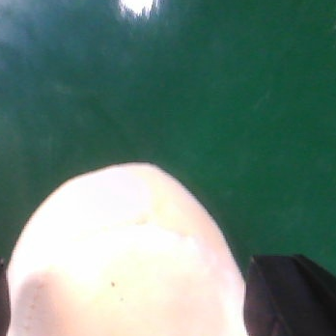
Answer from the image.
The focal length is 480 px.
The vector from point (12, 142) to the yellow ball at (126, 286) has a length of 9.8 cm.
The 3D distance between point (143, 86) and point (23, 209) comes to 7.1 cm.
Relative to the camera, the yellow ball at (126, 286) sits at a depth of 12.6 cm.
